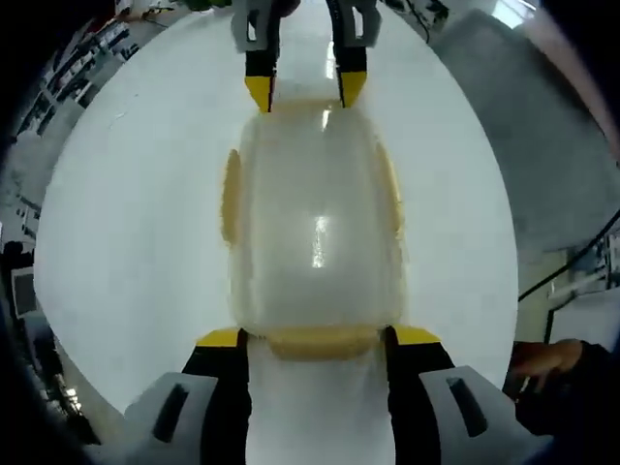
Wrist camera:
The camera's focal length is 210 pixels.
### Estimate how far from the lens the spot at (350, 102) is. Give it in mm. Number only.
148

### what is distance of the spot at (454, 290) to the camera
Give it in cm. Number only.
12.8

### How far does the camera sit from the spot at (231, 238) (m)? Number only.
0.138

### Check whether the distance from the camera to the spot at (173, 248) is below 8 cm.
no

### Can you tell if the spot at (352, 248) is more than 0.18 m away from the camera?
no

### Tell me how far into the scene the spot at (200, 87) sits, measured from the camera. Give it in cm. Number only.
18.9

